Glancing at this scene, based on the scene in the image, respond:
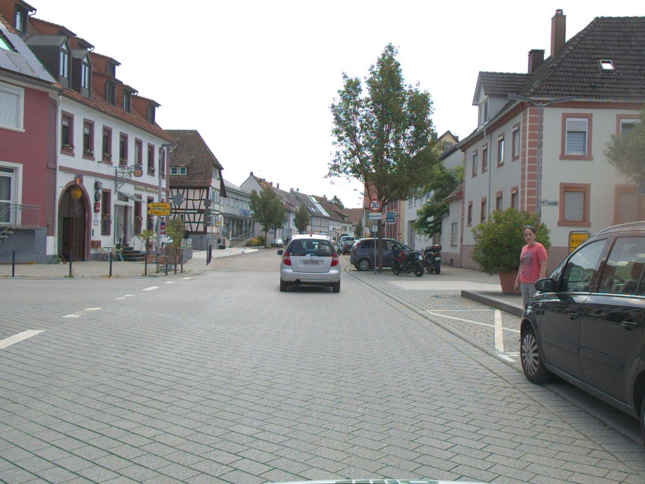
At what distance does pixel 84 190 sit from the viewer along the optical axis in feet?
113

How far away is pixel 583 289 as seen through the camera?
19.7 ft

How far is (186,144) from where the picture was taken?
72784mm

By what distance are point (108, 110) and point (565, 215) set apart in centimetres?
2523

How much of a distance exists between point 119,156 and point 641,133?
1281 inches

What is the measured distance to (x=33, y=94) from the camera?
2976cm

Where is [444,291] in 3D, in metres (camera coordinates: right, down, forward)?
(3.47, 1.35, 18.37)

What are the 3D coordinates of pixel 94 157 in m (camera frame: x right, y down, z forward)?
(-12.24, -4.31, 35.51)

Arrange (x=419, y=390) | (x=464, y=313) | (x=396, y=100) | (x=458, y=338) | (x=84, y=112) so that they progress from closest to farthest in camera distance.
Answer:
1. (x=419, y=390)
2. (x=458, y=338)
3. (x=464, y=313)
4. (x=396, y=100)
5. (x=84, y=112)

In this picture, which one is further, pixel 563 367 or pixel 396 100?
pixel 396 100

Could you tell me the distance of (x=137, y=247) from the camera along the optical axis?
41.8 metres

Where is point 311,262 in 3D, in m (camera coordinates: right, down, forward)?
(-0.31, 0.54, 18.15)

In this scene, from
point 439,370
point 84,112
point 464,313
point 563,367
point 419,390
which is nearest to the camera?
point 563,367

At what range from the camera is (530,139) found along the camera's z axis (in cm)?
2705

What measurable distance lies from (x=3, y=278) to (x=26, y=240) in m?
7.65

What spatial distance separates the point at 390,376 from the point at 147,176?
3866 centimetres

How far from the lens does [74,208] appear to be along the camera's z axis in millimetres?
34097

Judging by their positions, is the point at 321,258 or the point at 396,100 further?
the point at 396,100

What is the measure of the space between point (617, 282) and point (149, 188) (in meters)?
41.2

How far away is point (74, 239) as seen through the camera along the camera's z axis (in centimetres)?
3422

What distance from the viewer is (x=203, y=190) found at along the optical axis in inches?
2746

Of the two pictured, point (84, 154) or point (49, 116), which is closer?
point (49, 116)

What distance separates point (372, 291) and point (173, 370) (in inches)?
490
